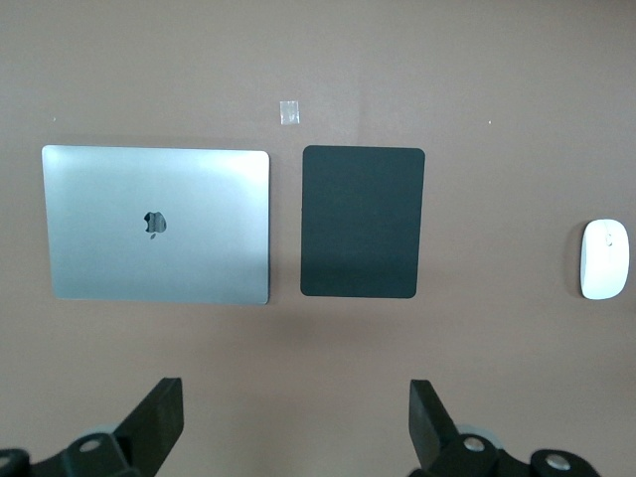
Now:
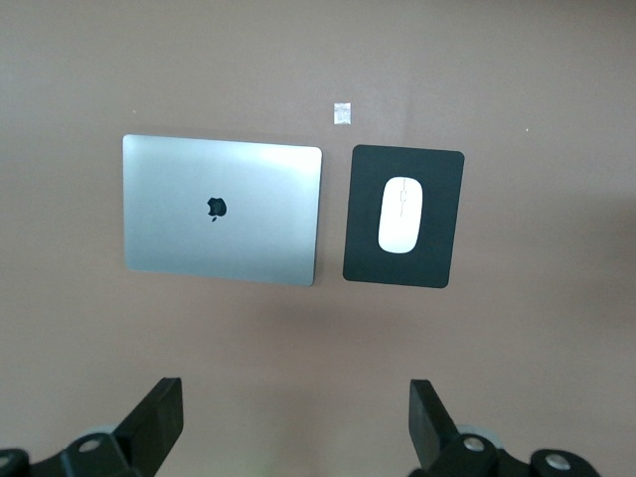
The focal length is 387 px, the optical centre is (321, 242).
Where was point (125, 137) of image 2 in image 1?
[45, 148]
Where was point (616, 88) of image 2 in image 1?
[577, 75]
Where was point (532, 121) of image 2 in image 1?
[493, 113]
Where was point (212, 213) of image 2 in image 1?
[150, 229]
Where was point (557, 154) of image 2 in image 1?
[523, 147]
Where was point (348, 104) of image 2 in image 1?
[295, 103]
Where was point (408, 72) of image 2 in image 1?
[359, 64]
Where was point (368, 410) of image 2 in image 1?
[339, 437]
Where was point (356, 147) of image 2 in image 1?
[306, 148]
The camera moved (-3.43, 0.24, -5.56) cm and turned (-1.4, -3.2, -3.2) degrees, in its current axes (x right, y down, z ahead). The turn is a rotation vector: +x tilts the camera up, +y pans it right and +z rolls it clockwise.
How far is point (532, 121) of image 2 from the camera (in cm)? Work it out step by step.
In image 1: (493, 113)
Lens distortion: small
With the camera's turn undone = (493, 113) rotated by (1.4, 3.2, 3.2) degrees = (529, 109)
Shift in y = 109 - 121 = -12 px
Pixels from centre = 109 - 242 = -133 px
Depth = (focal length * move down - pixels from centre * move ahead) / shift = (387 * 0.24 - (-133) * (-5.56)) / (-12) = (92.88 - 739.48) / (-12) = -646.6 / (-12) = 53.9 cm
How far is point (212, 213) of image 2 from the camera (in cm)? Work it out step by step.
In image 1: (150, 229)
Lens distortion: small
With the camera's turn undone = (150, 229) rotated by (1.4, 3.2, 3.2) degrees = (176, 211)
Shift in x = 176 - 212 = -36 px
Pixels from centre = 176 - 321 = -145 px
Depth = (focal length * move right - pixels from centre * move ahead) / shift = (387 * (-3.43) - (-145) * (-5.56)) / (-36) = (-1327.41 - 806.2) / (-36) = -2133.61 / (-36) = 59.3 cm
